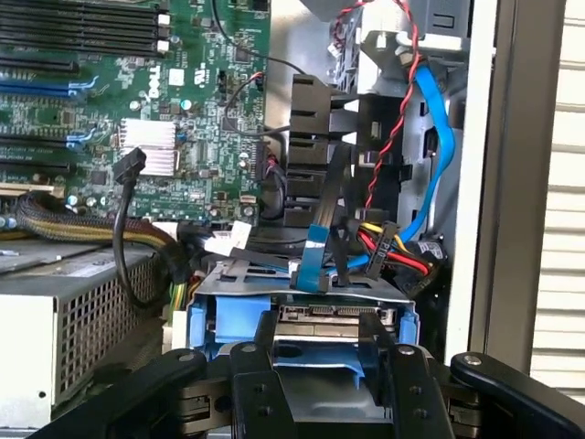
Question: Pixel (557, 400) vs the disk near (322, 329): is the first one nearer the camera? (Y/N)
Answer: Y

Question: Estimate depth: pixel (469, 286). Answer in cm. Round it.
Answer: 17 cm

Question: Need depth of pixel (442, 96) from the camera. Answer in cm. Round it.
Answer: 19 cm

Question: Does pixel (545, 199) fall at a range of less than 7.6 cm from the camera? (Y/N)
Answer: N

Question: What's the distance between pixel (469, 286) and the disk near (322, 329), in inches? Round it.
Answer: 3 in

